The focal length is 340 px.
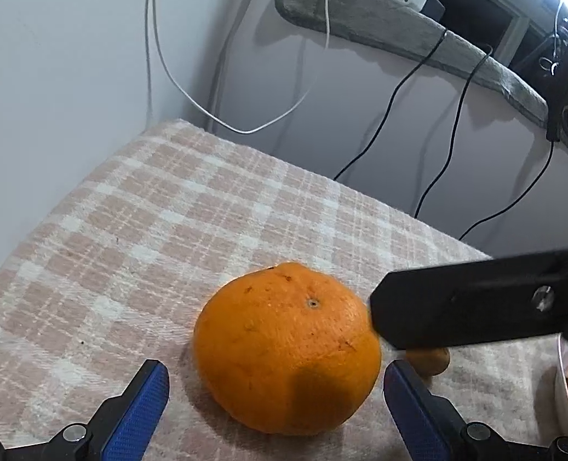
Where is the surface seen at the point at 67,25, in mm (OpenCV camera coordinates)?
(-106, -109, 121)

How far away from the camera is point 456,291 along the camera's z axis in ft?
0.21

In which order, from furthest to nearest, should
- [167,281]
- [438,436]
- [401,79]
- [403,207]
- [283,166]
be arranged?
[403,207] → [401,79] → [283,166] → [167,281] → [438,436]

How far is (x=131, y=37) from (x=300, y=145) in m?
0.32

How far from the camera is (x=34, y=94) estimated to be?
12.1cm

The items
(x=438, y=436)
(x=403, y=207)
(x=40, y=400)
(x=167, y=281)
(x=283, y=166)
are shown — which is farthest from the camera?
(x=403, y=207)

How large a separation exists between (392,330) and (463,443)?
0.04 m

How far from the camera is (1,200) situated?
0.12 metres

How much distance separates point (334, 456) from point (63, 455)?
0.11 metres

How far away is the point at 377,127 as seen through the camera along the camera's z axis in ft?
1.48

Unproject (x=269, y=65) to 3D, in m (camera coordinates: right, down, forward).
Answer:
(-0.019, -0.224, 0.417)

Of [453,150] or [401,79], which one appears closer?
[401,79]

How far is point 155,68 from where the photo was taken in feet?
0.82

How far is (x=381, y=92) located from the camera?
417 mm

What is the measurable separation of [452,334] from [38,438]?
14.2 cm

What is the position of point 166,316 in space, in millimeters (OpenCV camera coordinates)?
(-56, 40, 151)

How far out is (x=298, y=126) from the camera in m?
0.47

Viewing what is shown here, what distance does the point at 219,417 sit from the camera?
12.1 centimetres

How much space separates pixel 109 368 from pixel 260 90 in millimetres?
410

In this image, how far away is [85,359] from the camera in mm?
118

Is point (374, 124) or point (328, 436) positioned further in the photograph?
point (374, 124)

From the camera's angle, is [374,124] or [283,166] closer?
[283,166]

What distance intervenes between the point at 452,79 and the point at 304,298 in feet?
1.36
